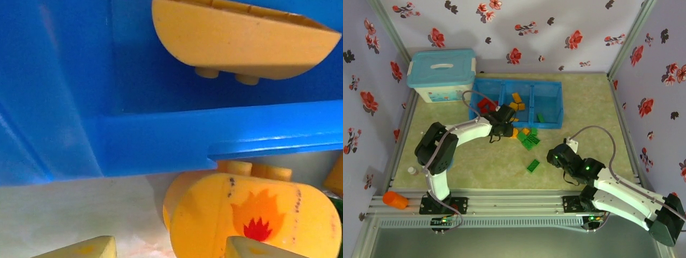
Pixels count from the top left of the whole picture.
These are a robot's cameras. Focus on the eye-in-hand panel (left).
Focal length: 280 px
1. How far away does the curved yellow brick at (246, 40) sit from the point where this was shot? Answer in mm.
about 95 mm
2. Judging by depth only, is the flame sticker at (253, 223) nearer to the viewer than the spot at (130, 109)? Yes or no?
yes
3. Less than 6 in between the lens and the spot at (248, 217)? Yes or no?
yes
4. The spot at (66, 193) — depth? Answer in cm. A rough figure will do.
about 12 cm
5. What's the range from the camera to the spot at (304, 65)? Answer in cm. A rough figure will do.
about 10 cm
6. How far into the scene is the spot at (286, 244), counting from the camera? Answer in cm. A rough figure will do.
about 10 cm
